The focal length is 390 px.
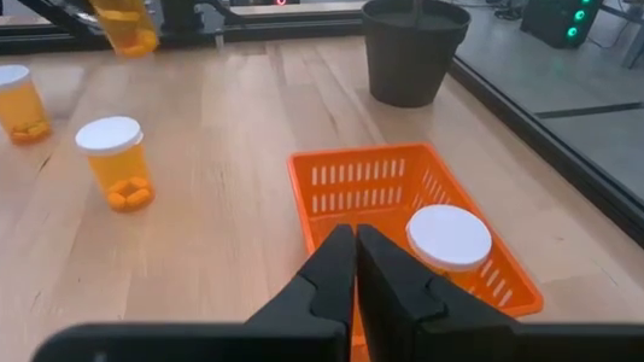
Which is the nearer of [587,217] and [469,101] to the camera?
[587,217]

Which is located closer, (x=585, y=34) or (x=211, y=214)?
(x=211, y=214)

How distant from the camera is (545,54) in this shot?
291.5 centimetres

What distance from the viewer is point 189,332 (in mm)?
34

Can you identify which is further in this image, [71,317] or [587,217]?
[587,217]

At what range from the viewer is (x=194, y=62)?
544 mm

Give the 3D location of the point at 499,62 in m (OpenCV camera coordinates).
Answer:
(1.260, -0.841, 2.776)

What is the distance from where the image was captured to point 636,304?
26.4cm

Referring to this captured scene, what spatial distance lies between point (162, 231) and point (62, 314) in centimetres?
8.4

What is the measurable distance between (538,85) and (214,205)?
272.6 centimetres

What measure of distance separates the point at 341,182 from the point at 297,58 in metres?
0.31

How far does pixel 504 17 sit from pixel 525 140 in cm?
371.5

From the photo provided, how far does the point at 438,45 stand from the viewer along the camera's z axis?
412 millimetres

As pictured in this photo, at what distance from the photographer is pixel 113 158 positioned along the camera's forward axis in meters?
0.29

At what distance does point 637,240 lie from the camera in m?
0.31

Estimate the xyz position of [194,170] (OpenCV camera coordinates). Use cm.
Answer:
(-11.8, -0.9, 36.1)

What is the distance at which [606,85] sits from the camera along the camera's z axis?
2.55 meters

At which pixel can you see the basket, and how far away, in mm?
(398, 210), 325 mm
